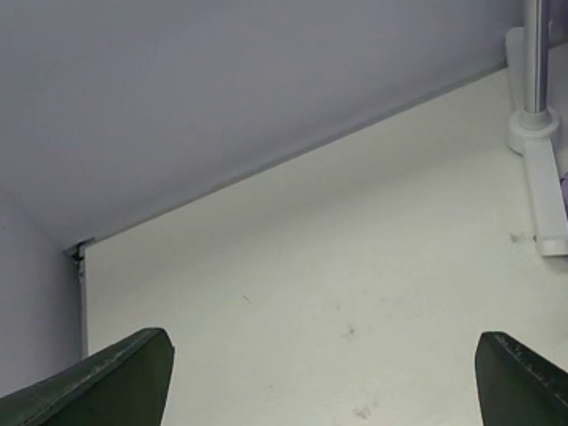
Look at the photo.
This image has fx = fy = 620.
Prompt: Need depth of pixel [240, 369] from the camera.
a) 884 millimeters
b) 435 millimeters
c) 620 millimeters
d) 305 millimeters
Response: c) 620 millimeters

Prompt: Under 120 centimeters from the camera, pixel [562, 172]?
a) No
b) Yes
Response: b) Yes

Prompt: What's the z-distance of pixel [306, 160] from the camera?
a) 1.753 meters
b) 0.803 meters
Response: b) 0.803 meters

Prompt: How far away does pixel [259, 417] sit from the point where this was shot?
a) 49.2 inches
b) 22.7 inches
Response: b) 22.7 inches

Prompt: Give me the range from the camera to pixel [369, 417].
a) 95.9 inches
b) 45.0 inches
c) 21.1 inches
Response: c) 21.1 inches

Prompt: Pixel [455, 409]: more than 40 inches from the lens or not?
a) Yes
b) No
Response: b) No

